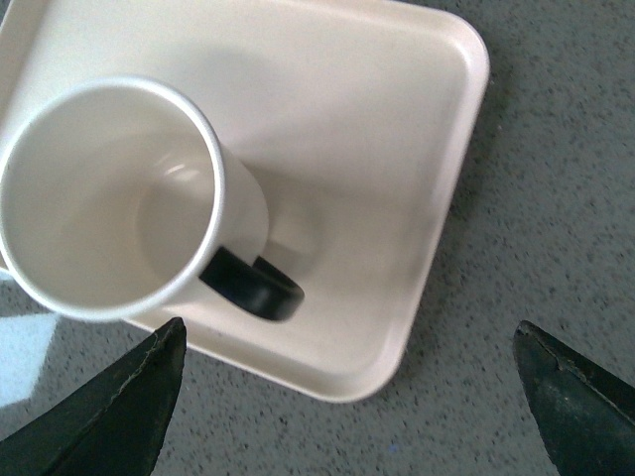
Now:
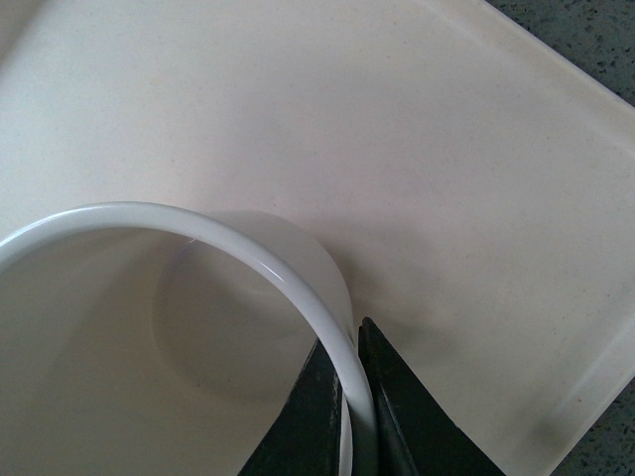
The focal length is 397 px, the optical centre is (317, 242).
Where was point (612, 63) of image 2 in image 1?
out of view
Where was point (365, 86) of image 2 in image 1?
[231, 55]
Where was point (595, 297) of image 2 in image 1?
[427, 127]
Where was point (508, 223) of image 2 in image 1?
[351, 102]
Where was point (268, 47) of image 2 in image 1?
[163, 55]
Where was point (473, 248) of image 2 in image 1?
[334, 126]
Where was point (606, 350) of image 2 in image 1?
[447, 157]
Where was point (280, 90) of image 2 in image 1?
[178, 78]
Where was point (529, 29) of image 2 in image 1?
out of view
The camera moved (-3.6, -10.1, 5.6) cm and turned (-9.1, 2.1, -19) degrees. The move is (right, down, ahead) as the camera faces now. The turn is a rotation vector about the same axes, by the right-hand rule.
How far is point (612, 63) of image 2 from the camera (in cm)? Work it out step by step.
Match in image 1: out of view, so can't triangulate
Estimated depth ≈ 16.2 cm
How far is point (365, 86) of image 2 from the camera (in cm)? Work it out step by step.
Match in image 1: (231, 55)
Lens distortion: small
Without the rotation = (231, 55) rotated by (9.1, -2.1, 19) degrees = (290, -53)
Parallax in y = -53 - 86 = -139 px
Pixels from centre = -53 - 242 = -295 px
Depth = (focal length * move down - pixels from centre * move ahead) / parallax = (397 * (-10.1) - (-295) * 5.6) / (-139) = (-4009.7 - (-1652)) / (-139) = -2357.7 / (-139) = 17.0 cm
